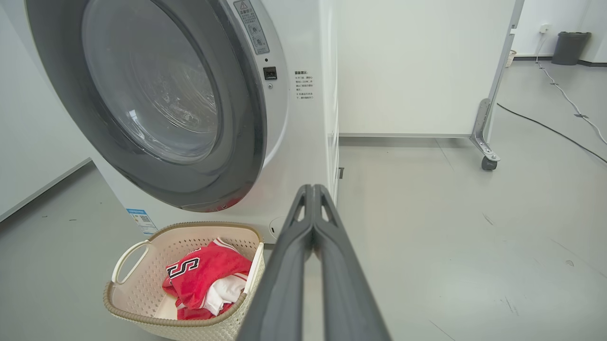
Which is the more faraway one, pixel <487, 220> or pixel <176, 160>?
That's pixel <487, 220>.

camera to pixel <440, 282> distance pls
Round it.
About 53 cm from the camera.

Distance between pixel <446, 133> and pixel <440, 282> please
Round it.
Best guess: 66 cm.

